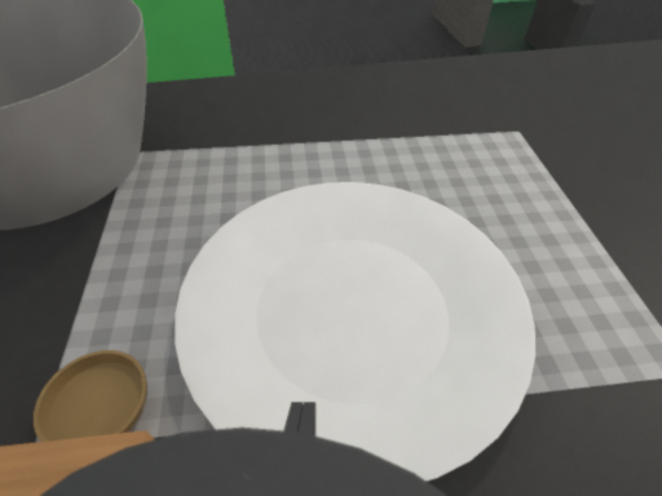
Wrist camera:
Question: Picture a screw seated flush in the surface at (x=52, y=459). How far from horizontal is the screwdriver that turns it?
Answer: About 90 degrees.

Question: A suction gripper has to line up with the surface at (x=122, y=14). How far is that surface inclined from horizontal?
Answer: About 78 degrees.

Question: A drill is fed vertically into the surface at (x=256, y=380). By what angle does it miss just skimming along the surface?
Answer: About 70 degrees.

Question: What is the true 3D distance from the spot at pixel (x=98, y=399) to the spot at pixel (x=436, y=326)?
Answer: About 218 millimetres.

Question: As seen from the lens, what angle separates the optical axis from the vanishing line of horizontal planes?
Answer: About 49 degrees.

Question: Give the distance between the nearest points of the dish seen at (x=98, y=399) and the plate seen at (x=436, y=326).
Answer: About 24 millimetres.

